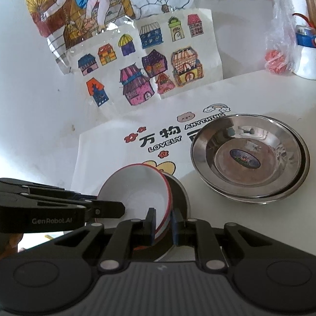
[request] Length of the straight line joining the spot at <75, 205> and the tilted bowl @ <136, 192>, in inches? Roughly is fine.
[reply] 3 inches
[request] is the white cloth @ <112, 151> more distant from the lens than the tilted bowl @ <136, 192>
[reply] yes
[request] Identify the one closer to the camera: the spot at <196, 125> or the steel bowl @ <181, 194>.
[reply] the steel bowl @ <181, 194>
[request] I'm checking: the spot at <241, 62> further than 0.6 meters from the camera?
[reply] no
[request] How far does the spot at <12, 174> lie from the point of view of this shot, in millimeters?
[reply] 550 millimeters
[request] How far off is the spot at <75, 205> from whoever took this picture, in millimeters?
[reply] 138 millimeters
